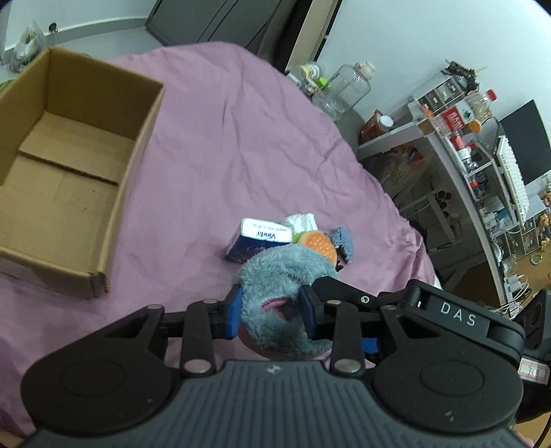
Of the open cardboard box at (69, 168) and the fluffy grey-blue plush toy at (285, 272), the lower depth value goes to the fluffy grey-blue plush toy.
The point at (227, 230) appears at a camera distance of 0.296 m.
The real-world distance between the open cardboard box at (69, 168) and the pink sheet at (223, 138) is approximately 0.221 m.
